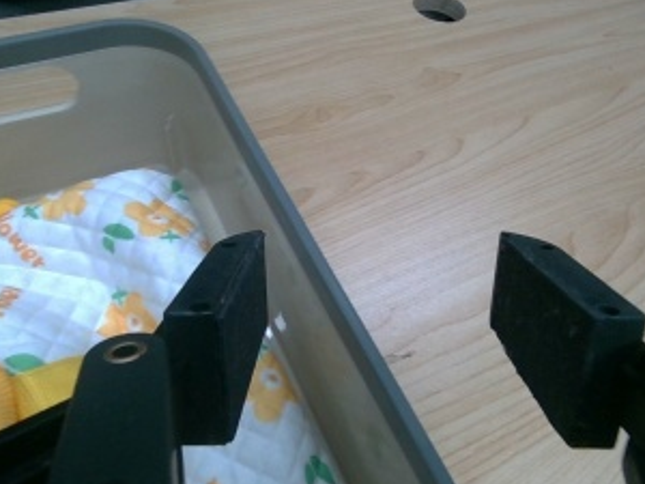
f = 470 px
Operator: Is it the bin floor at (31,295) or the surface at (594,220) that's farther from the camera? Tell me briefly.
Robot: The surface at (594,220) is more distant.
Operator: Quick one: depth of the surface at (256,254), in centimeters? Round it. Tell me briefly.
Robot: Around 9 cm.
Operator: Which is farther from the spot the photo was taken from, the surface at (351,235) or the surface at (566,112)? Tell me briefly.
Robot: The surface at (566,112) is the farther one.
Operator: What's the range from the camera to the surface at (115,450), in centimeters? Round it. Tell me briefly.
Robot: I'd say 5 cm.
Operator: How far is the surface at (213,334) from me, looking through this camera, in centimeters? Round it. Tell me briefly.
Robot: The surface at (213,334) sits about 7 cm away.
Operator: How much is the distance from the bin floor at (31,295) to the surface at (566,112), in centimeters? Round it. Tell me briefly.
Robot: I'd say 36 cm.
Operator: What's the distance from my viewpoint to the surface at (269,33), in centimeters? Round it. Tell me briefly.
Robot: Maybe 37 cm.
